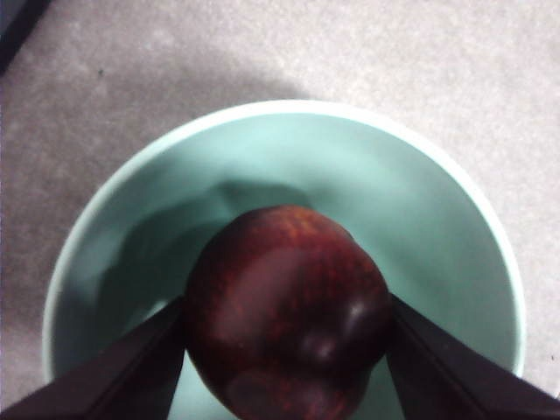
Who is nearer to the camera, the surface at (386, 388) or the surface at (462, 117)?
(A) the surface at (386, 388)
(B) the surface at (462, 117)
A
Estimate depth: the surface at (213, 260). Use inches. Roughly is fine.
4 inches.
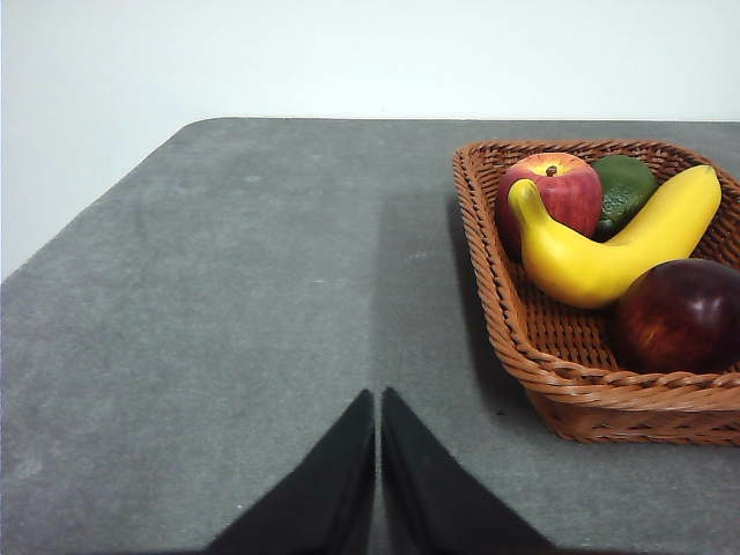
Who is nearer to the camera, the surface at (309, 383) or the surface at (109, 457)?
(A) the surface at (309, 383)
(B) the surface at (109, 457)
B
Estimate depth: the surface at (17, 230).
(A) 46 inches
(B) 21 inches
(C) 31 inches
C
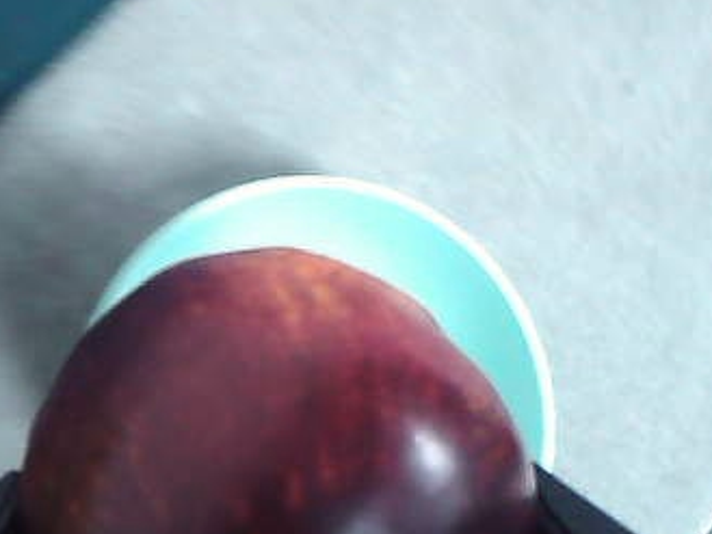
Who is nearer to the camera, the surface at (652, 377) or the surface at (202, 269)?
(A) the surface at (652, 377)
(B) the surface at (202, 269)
B
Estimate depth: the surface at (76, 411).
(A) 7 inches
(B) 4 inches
B
